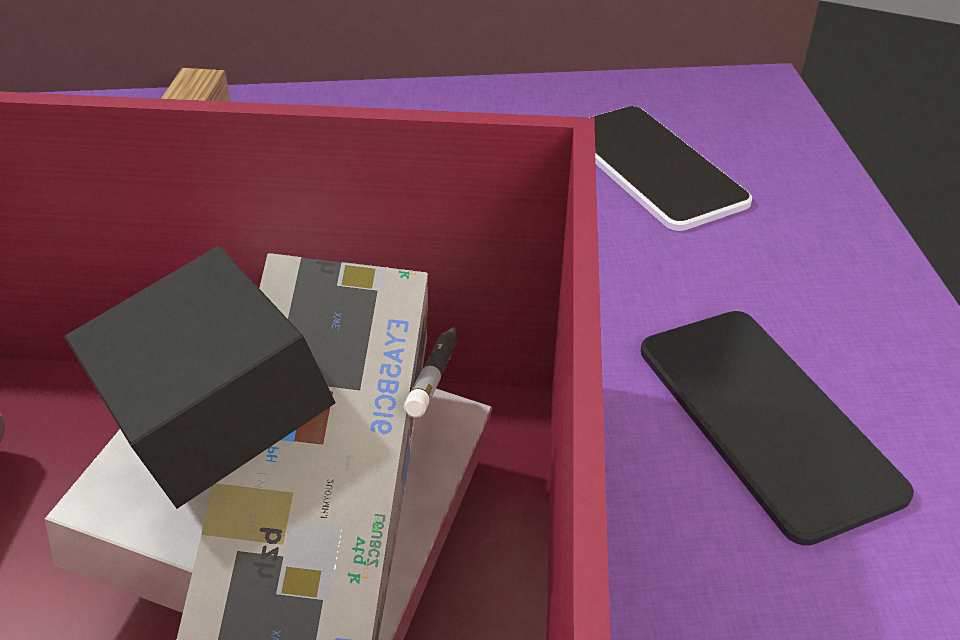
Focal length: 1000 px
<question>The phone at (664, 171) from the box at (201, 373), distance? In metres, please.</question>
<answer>0.44 metres</answer>
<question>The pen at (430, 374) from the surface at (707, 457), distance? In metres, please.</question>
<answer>0.19 metres</answer>
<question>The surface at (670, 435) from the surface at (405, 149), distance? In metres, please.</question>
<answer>0.21 metres</answer>
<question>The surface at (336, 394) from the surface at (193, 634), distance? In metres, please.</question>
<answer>0.10 metres</answer>
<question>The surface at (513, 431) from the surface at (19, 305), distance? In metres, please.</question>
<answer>0.28 metres</answer>
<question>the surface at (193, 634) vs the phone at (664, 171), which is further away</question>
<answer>the phone at (664, 171)</answer>
